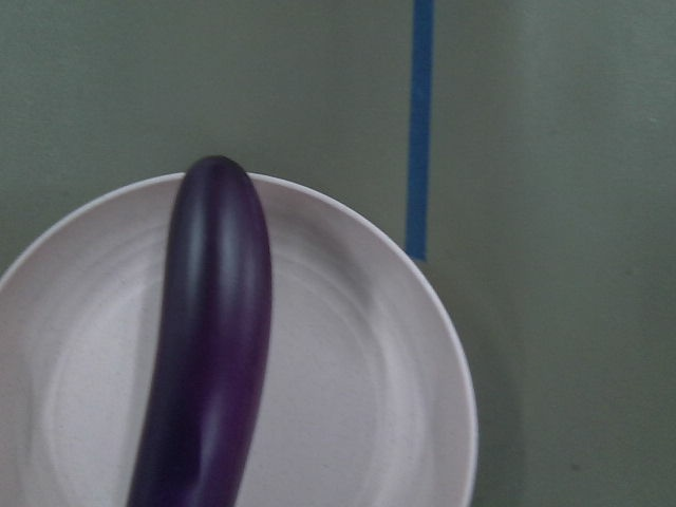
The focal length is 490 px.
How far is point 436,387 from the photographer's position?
0.702 feet

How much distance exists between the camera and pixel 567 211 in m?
0.226

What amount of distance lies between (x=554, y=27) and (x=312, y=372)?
198 millimetres

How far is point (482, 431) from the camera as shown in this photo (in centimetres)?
22.1

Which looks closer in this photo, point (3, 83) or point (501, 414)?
point (501, 414)

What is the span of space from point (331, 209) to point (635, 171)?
0.141 m

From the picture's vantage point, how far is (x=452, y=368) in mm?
210

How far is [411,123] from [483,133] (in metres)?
0.034

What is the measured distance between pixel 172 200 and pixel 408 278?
112 millimetres

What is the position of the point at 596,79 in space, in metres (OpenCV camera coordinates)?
(0.120, -0.082, 0.229)

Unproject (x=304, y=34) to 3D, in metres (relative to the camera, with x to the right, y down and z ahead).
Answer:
(-0.017, -0.109, 0.241)

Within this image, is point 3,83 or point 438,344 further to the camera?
point 3,83

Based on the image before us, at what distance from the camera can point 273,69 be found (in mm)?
241

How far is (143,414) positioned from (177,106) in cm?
15.0

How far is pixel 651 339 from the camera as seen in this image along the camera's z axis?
0.220 m

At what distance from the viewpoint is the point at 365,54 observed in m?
0.238

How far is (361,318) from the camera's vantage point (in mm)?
224

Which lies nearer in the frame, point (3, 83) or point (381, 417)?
point (381, 417)

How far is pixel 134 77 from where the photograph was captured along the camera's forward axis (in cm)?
24.7

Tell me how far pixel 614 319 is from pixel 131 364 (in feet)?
0.738

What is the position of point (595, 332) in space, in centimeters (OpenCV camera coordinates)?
(11.6, 3.4, 22.2)
